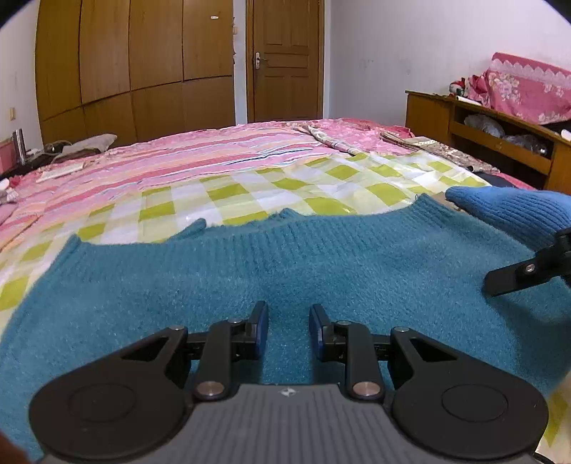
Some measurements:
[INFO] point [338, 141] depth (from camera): 0.694 metres
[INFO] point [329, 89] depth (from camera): 2.688 metres
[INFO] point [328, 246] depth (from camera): 0.193 metres
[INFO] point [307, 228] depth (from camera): 0.203 metres
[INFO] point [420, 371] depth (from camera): 0.063 metres
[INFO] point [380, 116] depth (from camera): 2.149 metres
